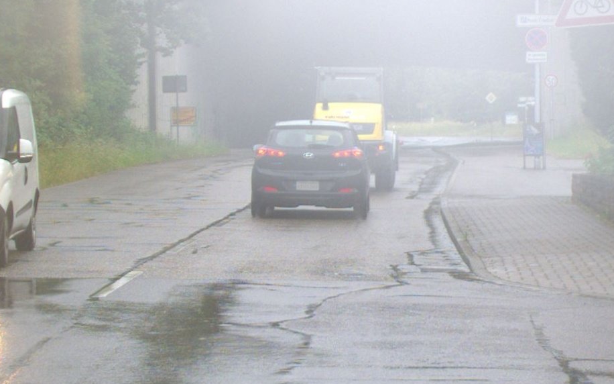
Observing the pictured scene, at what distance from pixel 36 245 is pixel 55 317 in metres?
8.40

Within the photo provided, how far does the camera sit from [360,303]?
17984mm

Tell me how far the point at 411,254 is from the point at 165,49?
49.7m

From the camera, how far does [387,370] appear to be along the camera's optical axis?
535 inches

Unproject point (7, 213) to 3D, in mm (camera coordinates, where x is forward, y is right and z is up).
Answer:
(21820, -2848, -200)

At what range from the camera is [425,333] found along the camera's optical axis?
52.2ft

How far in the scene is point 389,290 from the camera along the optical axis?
1982 cm

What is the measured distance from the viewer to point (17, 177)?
2220 centimetres

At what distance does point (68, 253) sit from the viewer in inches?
940

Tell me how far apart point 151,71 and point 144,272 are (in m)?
52.7

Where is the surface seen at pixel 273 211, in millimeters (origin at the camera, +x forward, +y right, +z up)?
(33389, -481, -281)

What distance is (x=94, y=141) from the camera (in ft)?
181

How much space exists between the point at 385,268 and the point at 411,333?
7.05m

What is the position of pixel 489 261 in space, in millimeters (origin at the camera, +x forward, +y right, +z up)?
(23399, 1858, -704)

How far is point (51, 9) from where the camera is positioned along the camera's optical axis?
179ft

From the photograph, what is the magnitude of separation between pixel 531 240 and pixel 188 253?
4.25m

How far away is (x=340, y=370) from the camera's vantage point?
1343cm
